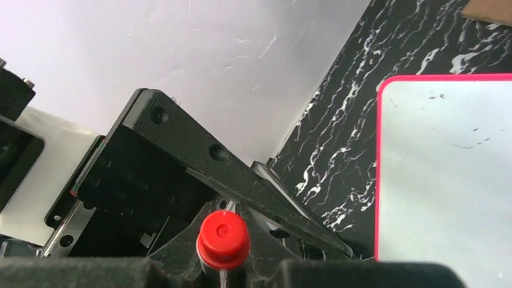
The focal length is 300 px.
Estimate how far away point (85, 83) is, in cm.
56.6
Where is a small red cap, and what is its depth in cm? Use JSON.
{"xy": [223, 241], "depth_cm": 7.6}
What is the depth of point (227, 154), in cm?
14.6
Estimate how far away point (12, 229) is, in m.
0.140
